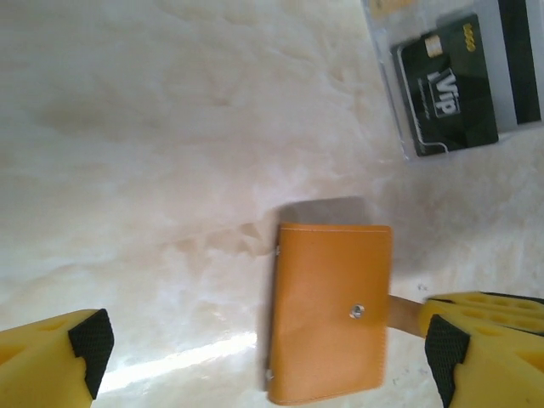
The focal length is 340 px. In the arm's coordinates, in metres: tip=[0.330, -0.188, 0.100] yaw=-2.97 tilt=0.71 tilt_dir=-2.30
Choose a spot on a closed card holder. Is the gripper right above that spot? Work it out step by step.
Closed card holder: at (327, 310)
Where the gripper would land: (171, 270)
Offset right in the picture: about 0.083 m
Offset up in the picture: about -0.029 m
Picture right, in the arm's axes = (cos(yaw), sin(yaw)) = (cos(-2.97), sin(-2.97)) = (-0.985, -0.171)
Picture up, in the arm's axes = (-sin(yaw), cos(yaw)) = (0.171, -0.985)
Move = offset right * picture right + offset up * picture up = 0.083 * (-0.985, -0.171) + (-0.029) * (0.171, -0.985) = (-0.087, 0.014) m
Target = tip + move = (0.330, -0.188) + (-0.087, 0.014) = (0.243, -0.174) m
Distance to move = sqrt((-0.087)^2 + 0.014^2) = 0.088 m
Lined up (within 0.02 m)? 0.088 >= 0.02, so no
